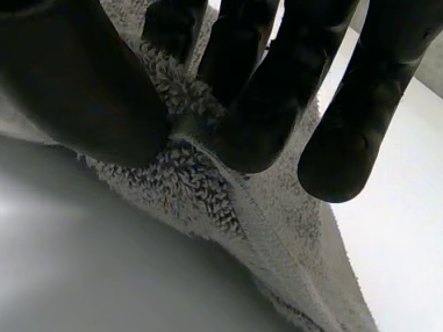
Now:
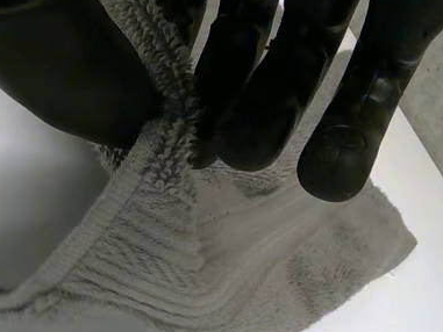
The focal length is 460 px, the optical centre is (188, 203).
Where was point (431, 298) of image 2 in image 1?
out of view
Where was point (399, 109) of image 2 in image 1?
hidden
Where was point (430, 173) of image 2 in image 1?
out of view
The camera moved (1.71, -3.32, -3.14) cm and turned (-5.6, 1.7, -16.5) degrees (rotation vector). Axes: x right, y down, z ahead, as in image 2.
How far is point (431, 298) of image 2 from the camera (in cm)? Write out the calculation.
Match in image 1: out of view, so can't triangulate
Depth ≈ 41.0 cm
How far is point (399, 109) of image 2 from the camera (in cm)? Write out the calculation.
Match in image 1: hidden, so can't triangulate
Depth ≈ 65.1 cm
